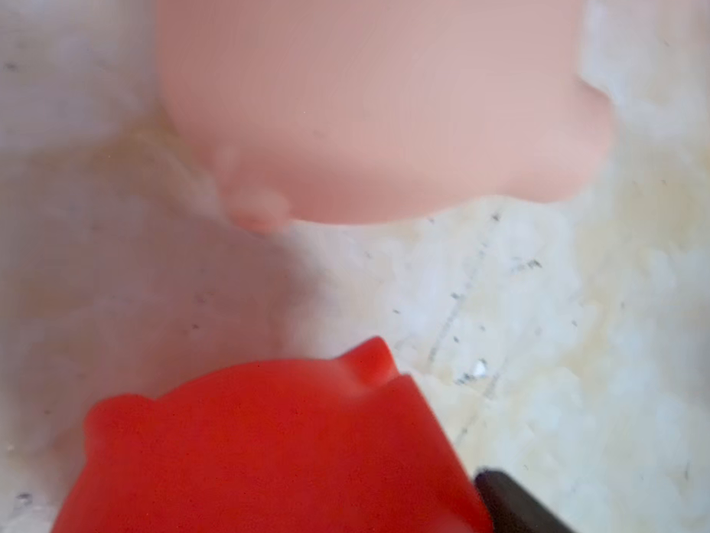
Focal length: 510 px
Order pixel 703,392 and pixel 468,364 by distance to the camera: which is closest?
pixel 468,364
How far from the camera would you say pixel 481,310 is (millimetres)? Just the number.
227
Depth ordering question: pixel 384,153 in front of pixel 634,286 relative to the camera? Answer yes or no.
yes
How far does the camera sit from pixel 524,271 (millimetres)? Just the number.
238
